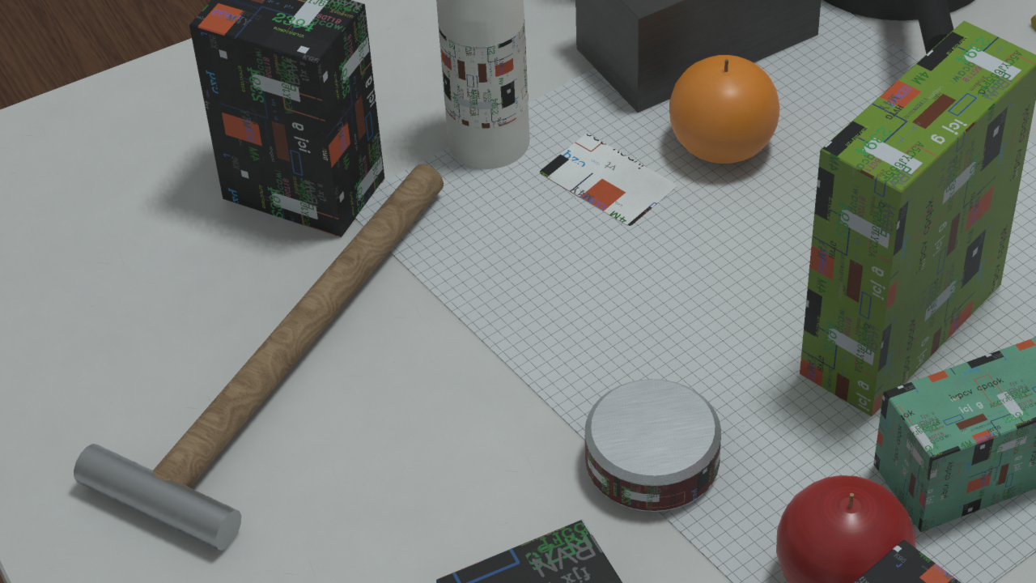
Which is nearest the camera out of the card at x=608, y=180 and the can at x=652, y=444? can
From where this photo was taken, how far away is the spot at pixel x=472, y=559? Answer in centimeters. Digits only. 130
the spot at pixel x=510, y=565 vs the spot at pixel x=664, y=34, which is further away spot at pixel x=664, y=34
